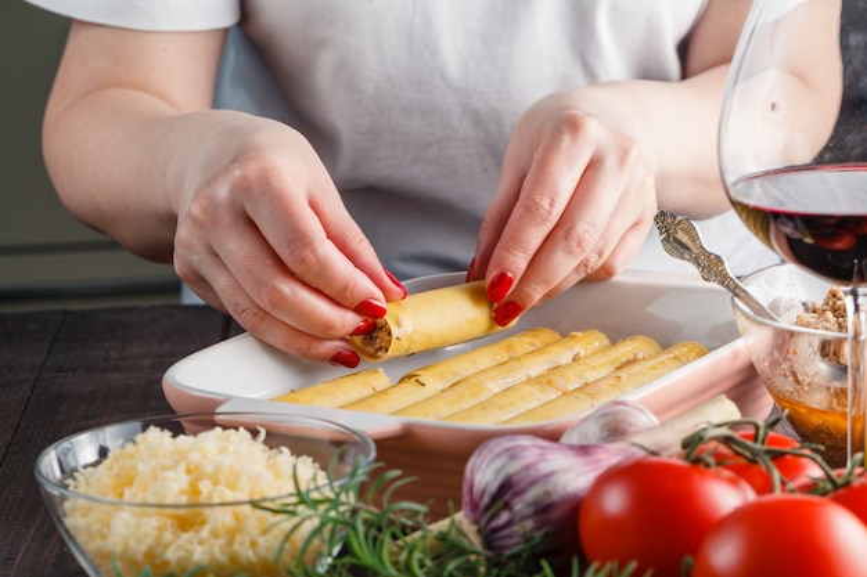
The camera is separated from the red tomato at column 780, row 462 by 84.6 centimeters.
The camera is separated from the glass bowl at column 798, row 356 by 99.0 centimeters.
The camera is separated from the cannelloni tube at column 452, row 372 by 113.4 centimeters.
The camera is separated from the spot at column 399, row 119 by 148.9 centimeters.
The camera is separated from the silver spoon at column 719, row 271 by 116.4 centimeters.
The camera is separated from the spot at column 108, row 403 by 124.7 centimeters.
